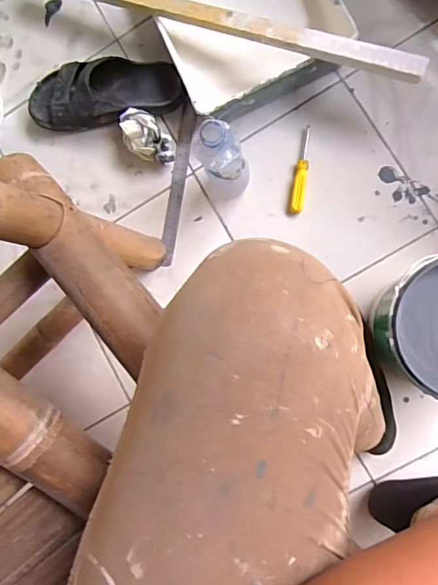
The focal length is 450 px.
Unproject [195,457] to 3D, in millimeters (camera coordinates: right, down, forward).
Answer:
(-14, 98, 269)

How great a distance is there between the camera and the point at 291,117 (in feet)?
2.60

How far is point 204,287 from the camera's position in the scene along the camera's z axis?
0.29 meters

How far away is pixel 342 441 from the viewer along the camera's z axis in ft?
1.01

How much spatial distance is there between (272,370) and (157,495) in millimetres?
104

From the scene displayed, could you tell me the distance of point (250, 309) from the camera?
0.908 ft

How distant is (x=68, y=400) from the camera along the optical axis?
844mm

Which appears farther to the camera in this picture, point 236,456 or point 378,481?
point 378,481

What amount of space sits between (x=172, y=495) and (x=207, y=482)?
2.5cm

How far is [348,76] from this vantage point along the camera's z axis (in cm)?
78.1

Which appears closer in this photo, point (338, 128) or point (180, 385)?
point (180, 385)

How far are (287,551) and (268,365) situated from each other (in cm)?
11.8

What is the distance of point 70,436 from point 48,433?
19 millimetres

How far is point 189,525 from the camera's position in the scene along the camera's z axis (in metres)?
0.27

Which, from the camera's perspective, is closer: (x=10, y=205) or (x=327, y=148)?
(x=10, y=205)

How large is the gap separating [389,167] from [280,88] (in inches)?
8.93

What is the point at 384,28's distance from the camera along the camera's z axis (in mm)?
757

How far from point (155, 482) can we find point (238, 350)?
0.10 metres

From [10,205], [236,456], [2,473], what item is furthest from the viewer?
[10,205]

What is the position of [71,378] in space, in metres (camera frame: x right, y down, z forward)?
(-0.267, 0.156, 0.822)

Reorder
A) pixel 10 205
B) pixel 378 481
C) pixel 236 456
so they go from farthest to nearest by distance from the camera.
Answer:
1. pixel 378 481
2. pixel 10 205
3. pixel 236 456

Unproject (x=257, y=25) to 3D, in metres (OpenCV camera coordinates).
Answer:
(0.060, -0.416, 0.708)

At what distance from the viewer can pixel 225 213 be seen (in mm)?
795
